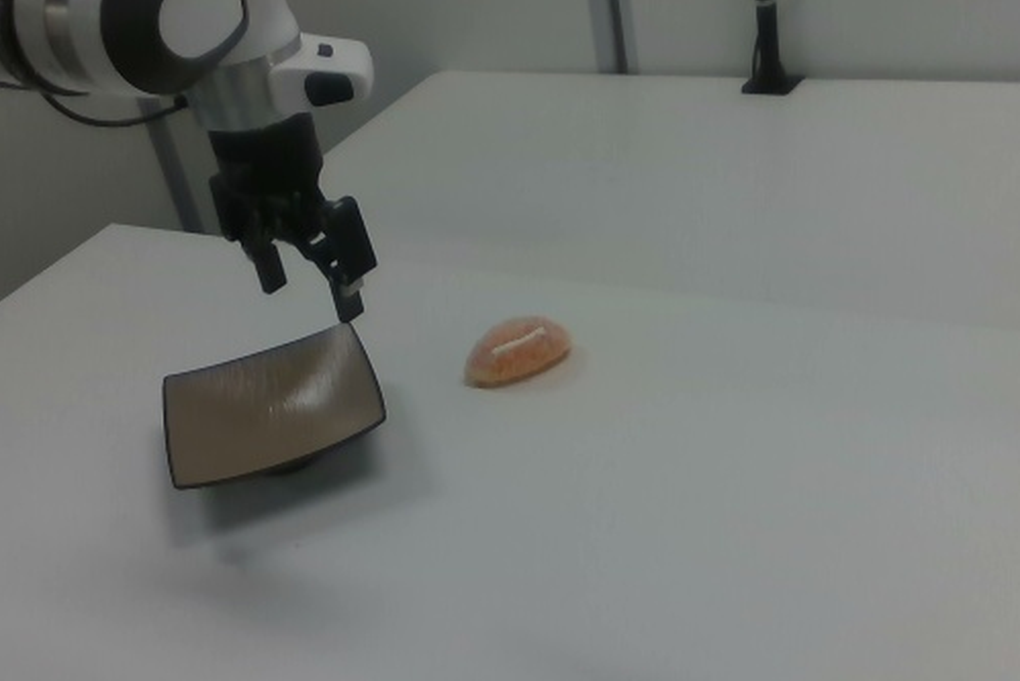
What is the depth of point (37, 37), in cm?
74.7
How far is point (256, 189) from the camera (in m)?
0.885
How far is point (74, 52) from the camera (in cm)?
73.9
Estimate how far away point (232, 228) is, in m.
0.979
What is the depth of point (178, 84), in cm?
76.7
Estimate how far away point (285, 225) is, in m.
0.911
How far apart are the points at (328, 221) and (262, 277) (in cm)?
13.4
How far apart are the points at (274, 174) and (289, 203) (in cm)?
3.2
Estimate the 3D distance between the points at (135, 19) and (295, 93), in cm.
14.5
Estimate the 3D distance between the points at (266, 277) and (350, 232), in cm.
13.0
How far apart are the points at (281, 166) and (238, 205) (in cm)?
11.1
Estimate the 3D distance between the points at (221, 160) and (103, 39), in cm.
17.2
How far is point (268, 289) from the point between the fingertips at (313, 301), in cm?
4.5
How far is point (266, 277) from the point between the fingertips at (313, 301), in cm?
4.7
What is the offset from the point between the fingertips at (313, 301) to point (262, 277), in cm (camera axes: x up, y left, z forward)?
2.0, 4.3, 1.1
